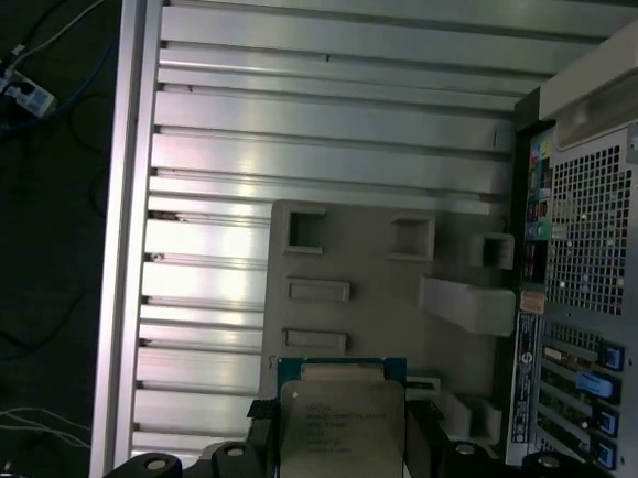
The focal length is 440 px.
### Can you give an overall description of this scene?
A black gripper at the bottom of the view holds a computer processor above a grey plastic fixture on a ribbed metal surface. To the right is a computer case with its ports and vented metal panel showing. The area on the left is dark, with some loose cables.

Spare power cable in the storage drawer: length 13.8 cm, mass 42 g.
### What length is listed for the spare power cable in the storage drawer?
The spare power cable is listed as 13.8 cm long.

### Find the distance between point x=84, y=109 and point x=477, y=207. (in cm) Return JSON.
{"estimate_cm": 117.3}

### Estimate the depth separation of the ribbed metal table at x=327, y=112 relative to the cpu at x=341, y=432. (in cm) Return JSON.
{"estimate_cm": 26.8}

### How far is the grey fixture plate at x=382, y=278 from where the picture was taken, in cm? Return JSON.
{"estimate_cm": 40.2}

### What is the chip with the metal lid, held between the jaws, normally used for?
Processing instructions in a computer

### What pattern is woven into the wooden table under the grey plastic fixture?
None; the surface is ribbed metal, not wood.

